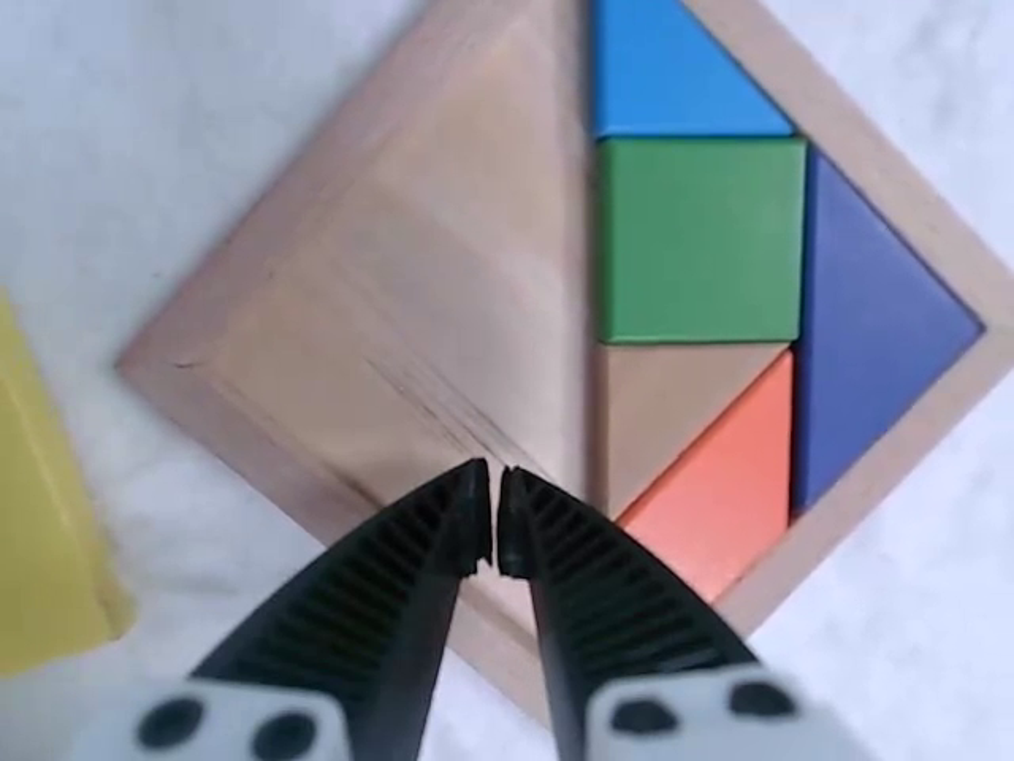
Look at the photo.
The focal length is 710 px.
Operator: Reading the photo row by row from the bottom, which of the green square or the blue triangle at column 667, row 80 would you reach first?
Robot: The green square.
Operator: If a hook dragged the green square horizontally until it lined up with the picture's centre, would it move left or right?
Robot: Left.
